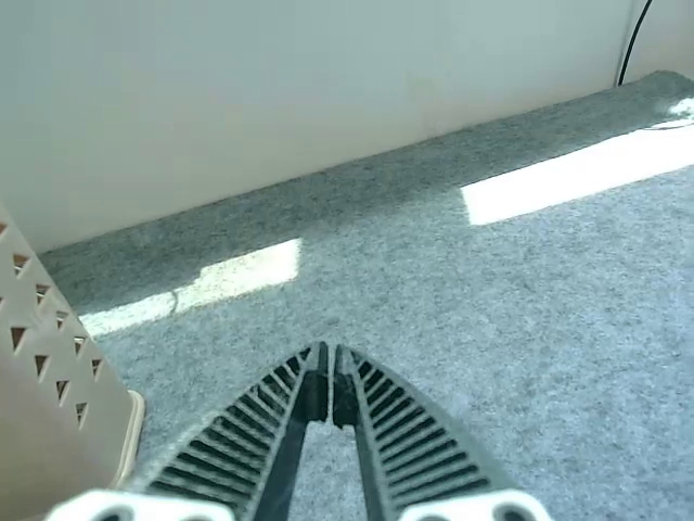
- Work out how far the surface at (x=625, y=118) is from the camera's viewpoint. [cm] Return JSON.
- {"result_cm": 45.2}
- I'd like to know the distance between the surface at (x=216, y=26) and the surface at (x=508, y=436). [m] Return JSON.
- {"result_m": 0.352}
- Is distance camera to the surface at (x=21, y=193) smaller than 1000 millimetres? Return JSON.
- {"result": true}
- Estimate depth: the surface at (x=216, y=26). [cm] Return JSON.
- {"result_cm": 37.9}
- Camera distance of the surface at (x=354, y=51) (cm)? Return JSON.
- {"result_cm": 42.0}
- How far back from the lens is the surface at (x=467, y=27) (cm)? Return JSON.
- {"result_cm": 43.8}
